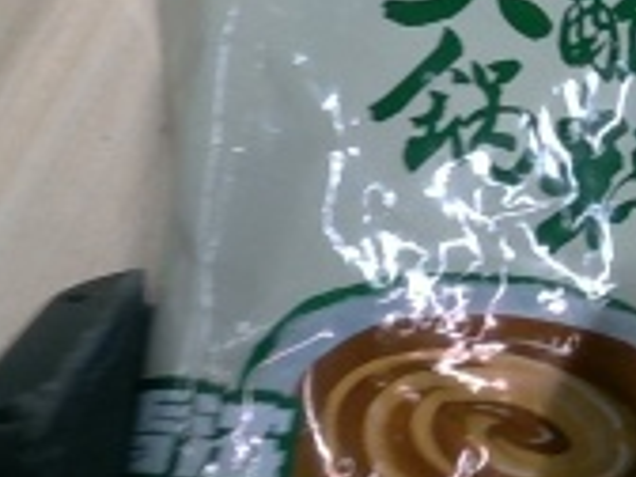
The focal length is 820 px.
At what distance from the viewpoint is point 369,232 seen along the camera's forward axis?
0.304ft

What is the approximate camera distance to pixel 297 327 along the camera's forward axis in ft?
0.290

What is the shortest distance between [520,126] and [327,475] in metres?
0.047

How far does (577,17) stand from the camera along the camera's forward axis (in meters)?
0.106

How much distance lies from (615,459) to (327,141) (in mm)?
47

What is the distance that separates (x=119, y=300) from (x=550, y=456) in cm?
4.8

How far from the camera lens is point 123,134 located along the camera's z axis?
12.4cm

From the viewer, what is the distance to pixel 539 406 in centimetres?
8.7

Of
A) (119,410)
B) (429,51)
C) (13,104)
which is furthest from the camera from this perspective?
(13,104)

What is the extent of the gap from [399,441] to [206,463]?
0.065 feet

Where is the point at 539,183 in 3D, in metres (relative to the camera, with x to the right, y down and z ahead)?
(0.026, -0.006, 0.096)

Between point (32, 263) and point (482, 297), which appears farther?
point (32, 263)

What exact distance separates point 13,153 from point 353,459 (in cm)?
7.2

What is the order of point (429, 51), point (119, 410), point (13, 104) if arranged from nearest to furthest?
point (119, 410), point (429, 51), point (13, 104)

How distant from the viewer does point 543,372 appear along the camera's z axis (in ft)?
0.291

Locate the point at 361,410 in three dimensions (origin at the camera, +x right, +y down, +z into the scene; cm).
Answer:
(0.5, 1.8, 8.5)

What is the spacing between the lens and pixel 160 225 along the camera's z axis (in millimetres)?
118

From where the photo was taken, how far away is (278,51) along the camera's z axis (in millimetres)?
101

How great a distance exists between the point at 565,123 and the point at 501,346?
0.095 feet

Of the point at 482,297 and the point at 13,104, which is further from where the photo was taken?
the point at 13,104

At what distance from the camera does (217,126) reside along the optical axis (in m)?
0.097

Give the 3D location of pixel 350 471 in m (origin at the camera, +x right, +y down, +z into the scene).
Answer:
(0.003, 0.024, 0.083)

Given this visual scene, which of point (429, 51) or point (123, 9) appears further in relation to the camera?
point (123, 9)
